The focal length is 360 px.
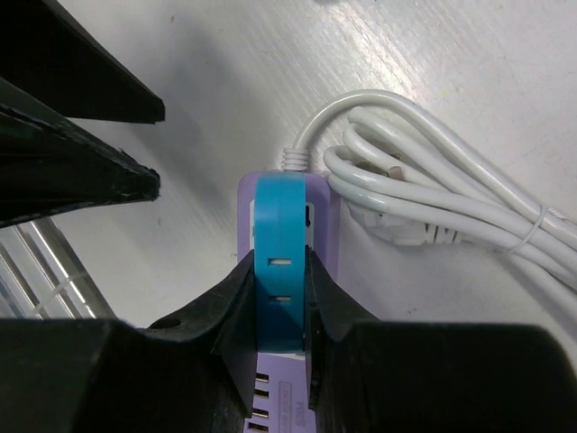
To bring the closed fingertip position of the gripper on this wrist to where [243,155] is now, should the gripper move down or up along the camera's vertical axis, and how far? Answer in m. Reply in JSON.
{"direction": "up", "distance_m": 0.054}

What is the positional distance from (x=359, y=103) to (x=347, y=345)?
0.560 feet

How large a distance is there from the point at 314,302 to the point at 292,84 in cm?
14.3

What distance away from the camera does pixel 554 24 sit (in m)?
0.160

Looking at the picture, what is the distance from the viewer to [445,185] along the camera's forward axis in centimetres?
15.2

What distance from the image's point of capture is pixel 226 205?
0.716 feet

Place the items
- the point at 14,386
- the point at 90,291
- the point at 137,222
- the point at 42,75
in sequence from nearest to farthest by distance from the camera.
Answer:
the point at 14,386 → the point at 42,75 → the point at 137,222 → the point at 90,291

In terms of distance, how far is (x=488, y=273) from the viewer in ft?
0.591

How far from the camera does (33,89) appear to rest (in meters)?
0.162

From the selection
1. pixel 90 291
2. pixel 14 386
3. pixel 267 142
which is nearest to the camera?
pixel 14 386

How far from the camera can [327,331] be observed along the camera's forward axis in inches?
1.30

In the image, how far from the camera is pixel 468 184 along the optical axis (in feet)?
0.490

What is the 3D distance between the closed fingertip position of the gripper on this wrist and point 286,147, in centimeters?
7.8

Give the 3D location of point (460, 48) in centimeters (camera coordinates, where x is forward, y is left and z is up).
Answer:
(17.2, -8.1, 8.2)

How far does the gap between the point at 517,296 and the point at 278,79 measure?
0.172 m

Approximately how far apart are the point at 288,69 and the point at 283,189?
0.360ft

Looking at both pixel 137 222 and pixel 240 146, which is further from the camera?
pixel 137 222

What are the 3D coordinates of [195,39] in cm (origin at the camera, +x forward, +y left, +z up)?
(21.0, 6.0, 10.5)

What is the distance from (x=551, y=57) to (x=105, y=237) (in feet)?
0.923

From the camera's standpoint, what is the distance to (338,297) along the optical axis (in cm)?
9.3

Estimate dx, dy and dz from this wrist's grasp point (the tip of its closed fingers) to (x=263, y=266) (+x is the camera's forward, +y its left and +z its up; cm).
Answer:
(-3.7, 0.5, 0.2)

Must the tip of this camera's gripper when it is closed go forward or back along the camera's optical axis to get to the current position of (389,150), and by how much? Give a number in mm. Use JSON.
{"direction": "forward", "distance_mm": 25}

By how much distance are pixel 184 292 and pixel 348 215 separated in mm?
122

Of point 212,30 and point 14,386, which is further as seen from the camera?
point 212,30

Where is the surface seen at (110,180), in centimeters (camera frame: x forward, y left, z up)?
(13.6, 7.1, 1.3)

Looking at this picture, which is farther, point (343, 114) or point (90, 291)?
point (90, 291)

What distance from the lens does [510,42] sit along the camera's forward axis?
166mm
